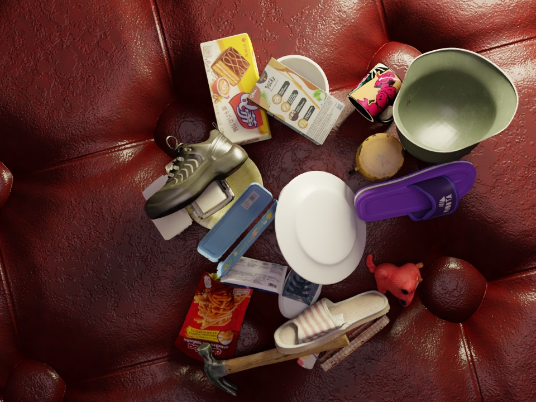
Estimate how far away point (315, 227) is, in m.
1.076
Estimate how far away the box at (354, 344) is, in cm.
113.2
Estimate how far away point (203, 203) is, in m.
1.090
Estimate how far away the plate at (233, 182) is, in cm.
115.7
